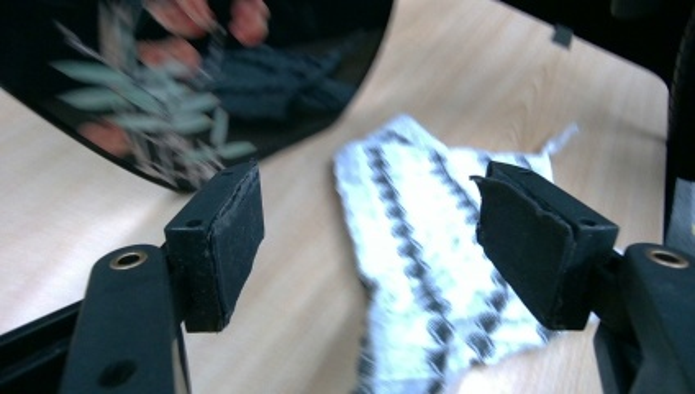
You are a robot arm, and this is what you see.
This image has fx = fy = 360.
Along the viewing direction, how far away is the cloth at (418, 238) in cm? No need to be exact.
17
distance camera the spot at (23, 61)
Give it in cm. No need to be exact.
11
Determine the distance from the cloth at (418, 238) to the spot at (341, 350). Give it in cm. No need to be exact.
6
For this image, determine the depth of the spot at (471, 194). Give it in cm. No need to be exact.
19
